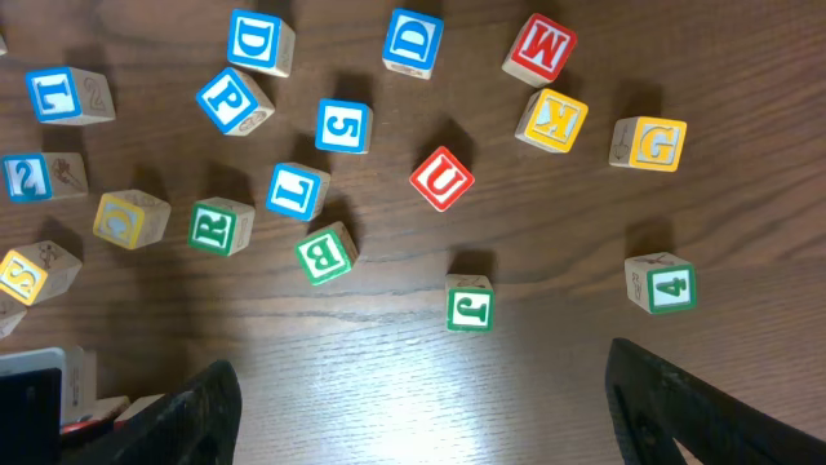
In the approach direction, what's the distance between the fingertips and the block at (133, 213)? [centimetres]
17.8 cm
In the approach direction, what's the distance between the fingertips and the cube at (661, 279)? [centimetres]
15.9 cm
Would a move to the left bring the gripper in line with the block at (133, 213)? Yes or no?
yes
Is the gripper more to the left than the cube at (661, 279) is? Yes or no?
yes
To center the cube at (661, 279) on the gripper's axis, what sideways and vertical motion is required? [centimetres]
16.1 cm to the right, 6.8 cm down
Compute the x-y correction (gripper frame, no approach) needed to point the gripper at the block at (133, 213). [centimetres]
18.0 cm to the left, 3.1 cm down
